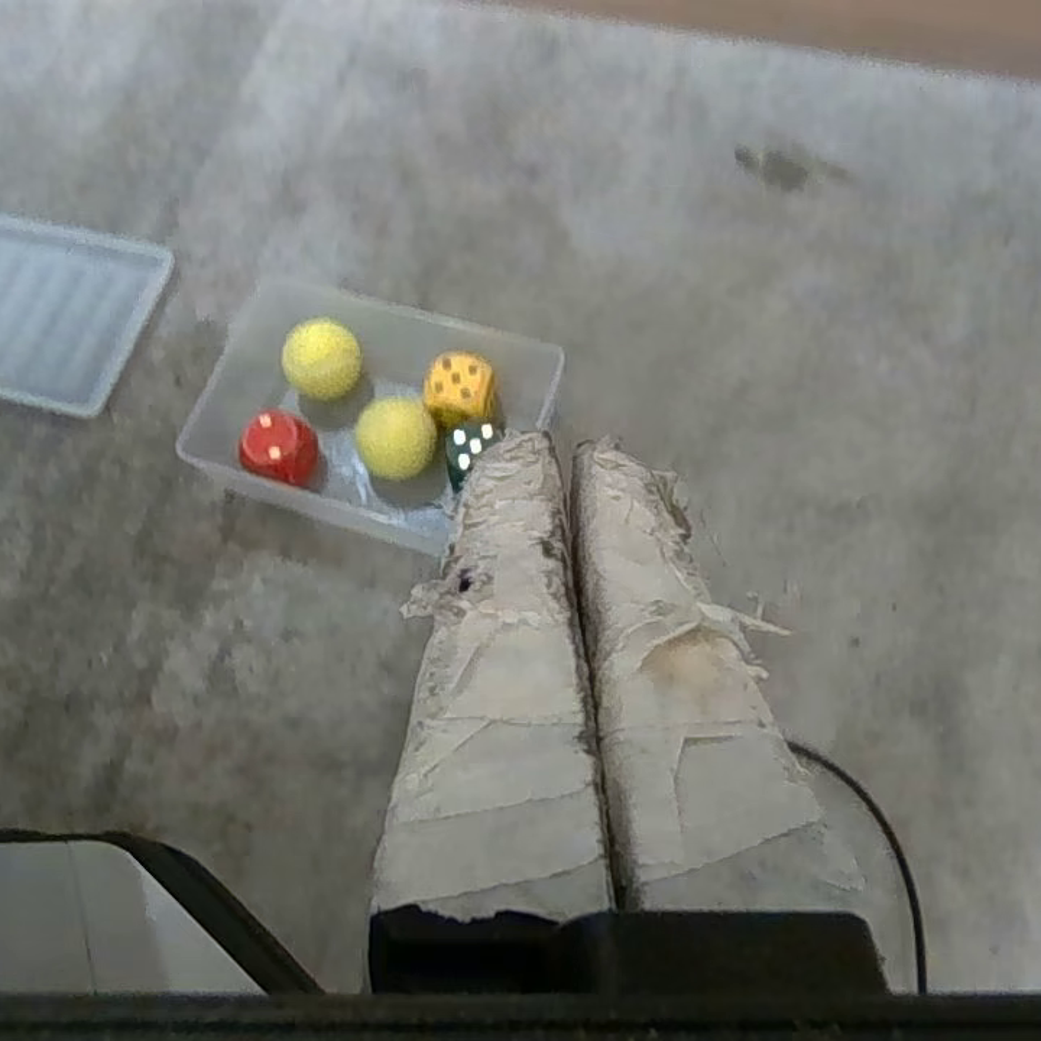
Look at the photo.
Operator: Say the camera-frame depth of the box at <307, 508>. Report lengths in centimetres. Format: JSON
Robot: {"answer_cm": 76.7}
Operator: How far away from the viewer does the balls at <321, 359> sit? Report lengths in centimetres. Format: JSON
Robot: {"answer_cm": 77.0}
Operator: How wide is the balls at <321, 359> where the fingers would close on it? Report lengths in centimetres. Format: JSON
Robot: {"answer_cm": 6.8}
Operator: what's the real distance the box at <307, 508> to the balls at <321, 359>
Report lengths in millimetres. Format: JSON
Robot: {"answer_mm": 124}
